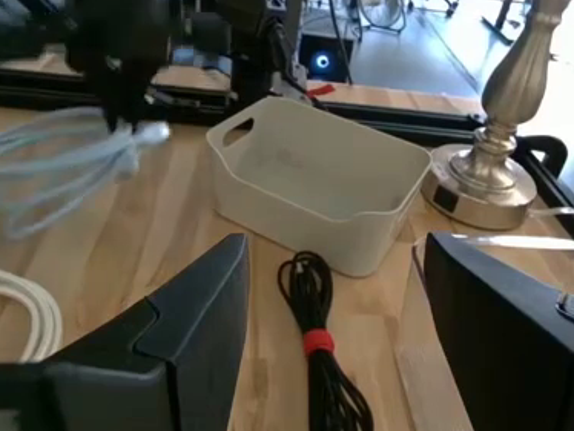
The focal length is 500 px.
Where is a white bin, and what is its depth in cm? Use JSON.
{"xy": [315, 177], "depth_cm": 56.2}
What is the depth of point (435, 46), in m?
3.784
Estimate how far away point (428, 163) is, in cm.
47.6
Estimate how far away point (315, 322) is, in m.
0.381
